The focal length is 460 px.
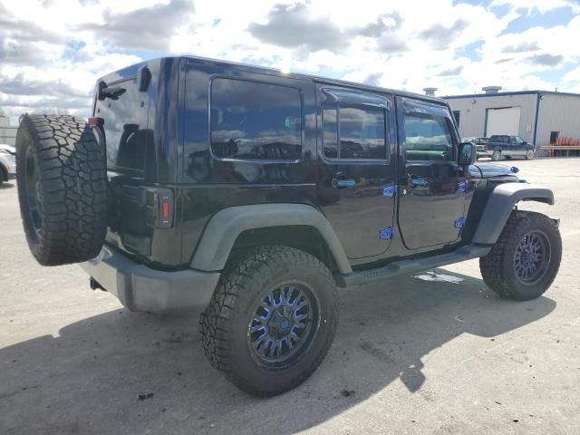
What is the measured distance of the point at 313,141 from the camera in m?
3.10

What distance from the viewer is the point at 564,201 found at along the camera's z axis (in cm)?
1150

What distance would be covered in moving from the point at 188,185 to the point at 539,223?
3.70 meters

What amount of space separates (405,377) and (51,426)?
84.5 inches

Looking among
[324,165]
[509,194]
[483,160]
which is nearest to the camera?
[324,165]

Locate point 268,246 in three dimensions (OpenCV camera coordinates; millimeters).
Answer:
(-134, 180, 2922)

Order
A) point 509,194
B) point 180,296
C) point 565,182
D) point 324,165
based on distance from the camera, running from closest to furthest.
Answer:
point 180,296 → point 324,165 → point 509,194 → point 565,182

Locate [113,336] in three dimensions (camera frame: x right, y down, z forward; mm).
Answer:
(-1388, 939, 3652)

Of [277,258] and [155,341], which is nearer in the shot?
[277,258]

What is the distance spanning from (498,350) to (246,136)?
2.48 m

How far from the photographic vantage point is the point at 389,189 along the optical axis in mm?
3578

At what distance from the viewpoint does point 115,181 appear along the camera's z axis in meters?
2.98

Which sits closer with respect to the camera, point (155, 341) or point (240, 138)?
point (240, 138)

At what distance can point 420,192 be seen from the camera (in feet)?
12.6

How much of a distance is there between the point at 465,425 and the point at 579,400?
0.84 metres

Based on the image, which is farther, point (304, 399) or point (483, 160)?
point (483, 160)

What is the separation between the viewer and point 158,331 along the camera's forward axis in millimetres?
3764

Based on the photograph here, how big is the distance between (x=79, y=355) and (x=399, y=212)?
8.59 feet

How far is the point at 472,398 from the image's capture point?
287 cm

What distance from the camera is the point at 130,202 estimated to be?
2.79 metres

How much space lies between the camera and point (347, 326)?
3.95 m

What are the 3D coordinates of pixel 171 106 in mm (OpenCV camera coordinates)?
(-646, -606, 2533)

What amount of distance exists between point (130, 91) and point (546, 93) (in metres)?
41.7
